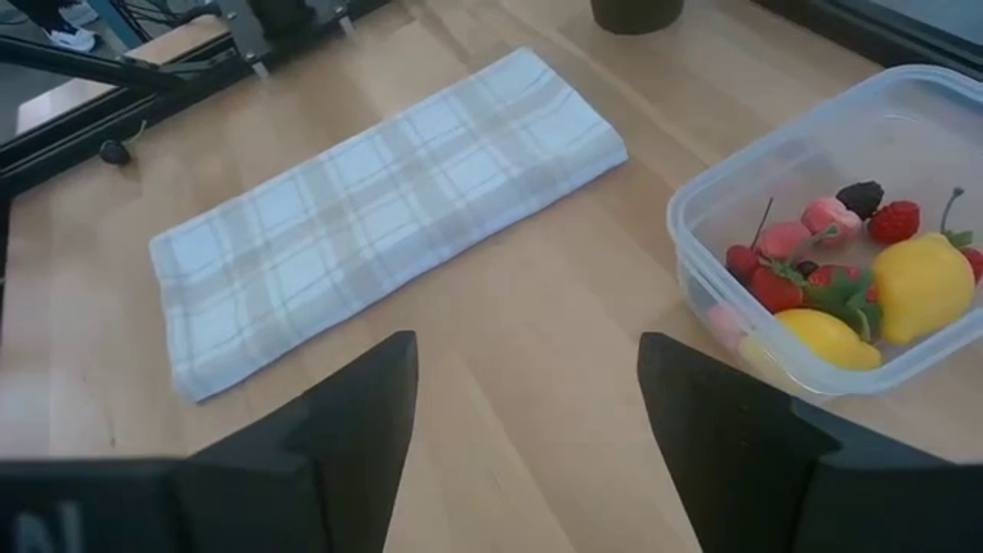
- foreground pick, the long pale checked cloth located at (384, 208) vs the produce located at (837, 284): produce
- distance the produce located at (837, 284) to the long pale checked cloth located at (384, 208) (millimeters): 296
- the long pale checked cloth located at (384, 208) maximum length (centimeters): 35.7
